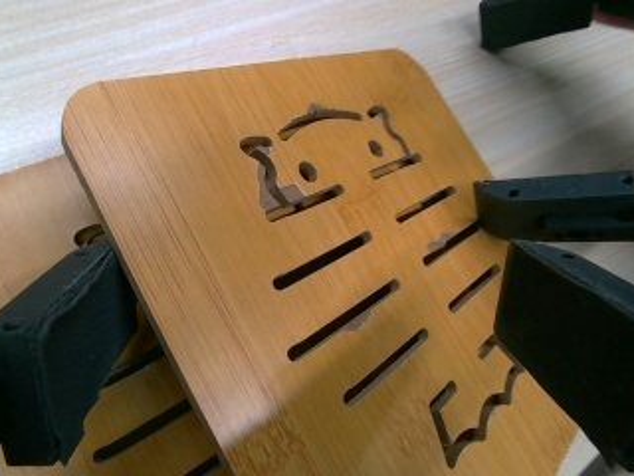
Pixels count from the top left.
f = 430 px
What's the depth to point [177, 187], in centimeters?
~9.8 centimeters
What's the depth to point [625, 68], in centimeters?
~23.5 centimeters
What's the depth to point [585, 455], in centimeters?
~14.9 centimeters
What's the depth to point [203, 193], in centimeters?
~10.1 centimeters
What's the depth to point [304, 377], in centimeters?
~9.7 centimeters
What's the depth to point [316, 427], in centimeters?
~9.5 centimeters
